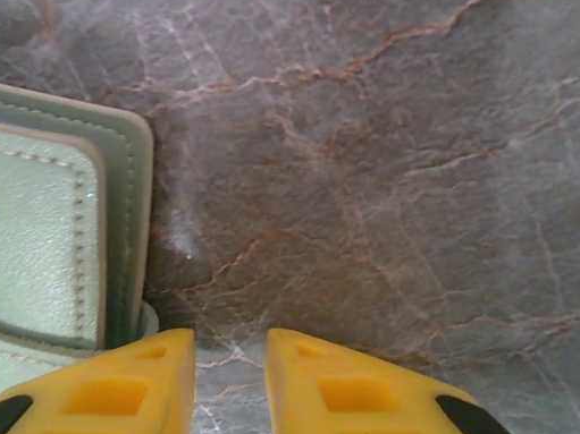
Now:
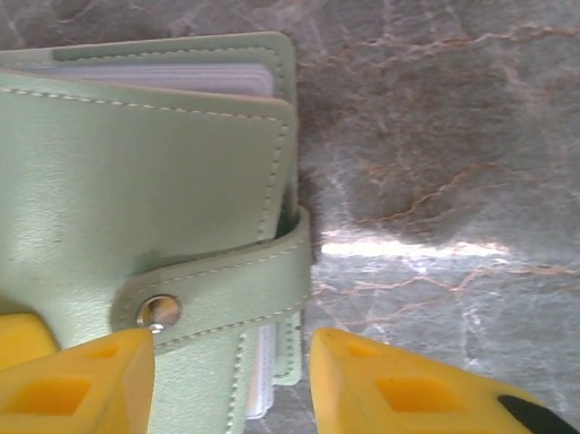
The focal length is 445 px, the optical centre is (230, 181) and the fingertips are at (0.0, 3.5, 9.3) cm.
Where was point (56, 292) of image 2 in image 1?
out of view
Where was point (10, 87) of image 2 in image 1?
out of view
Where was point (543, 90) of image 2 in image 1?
[324, 145]
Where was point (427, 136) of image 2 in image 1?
[212, 197]
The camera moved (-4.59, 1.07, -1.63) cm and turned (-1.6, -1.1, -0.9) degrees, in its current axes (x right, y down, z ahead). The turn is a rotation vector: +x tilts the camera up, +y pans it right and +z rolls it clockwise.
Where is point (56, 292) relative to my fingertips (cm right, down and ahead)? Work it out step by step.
Same point in image 1: out of view, so can't triangulate
Depth by eye ≈ 10.0 cm
Right of the camera = (x - centre x) * depth / focal length = (56 - 230) * 10.0 / 445 = -3.9 cm
Down from the camera = (y - centre y) * depth / focal length = (292 - 181) * 10.0 / 445 = 2.5 cm
From the fingertips = (right, down, depth) - fingertips = (-3.9, 2.5, 10.0) - (0.0, 3.5, 9.3) = (-3.9, -1.0, 0.7) cm
Between the fingers? maybe
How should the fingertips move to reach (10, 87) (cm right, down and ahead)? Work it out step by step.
Same point in image 1: out of view, so can't triangulate
Depth by eye ≈ 8.4 cm
Right of the camera = (x - centre x) * depth / focal length = (10 - 230) * 8.4 / 445 = -4.2 cm
Down from the camera = (y - centre y) * depth / focal length = (87 - 181) * 8.4 / 445 = -1.8 cm
From the fingertips = (right, down, depth) - fingertips = (-4.2, -1.8, 8.4) - (0.0, 3.5, 9.3) = (-4.2, -5.3, -0.9) cm
Between the fingers? no
